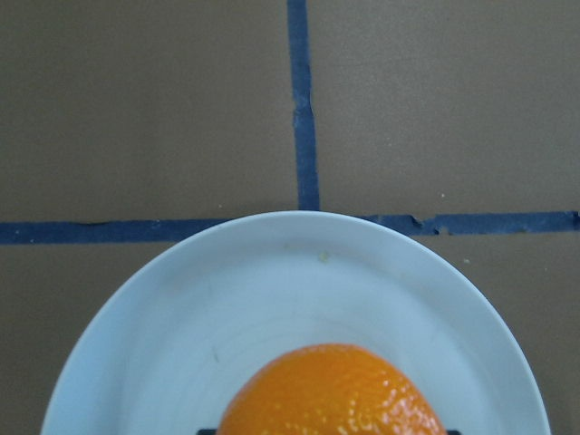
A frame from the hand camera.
| the spot at pixel (315, 163) z-depth | 7.6 inches. |
| Distance (the spot at pixel (242, 331), the spot at pixel (59, 169)) | 4.3 inches. |
| the spot at pixel (24, 46) distance from the spot at pixel (420, 293) | 8.4 inches. |
| depth of the spot at pixel (420, 293) | 6.8 inches. |
| depth at the spot at pixel (272, 125) | 7.7 inches. |
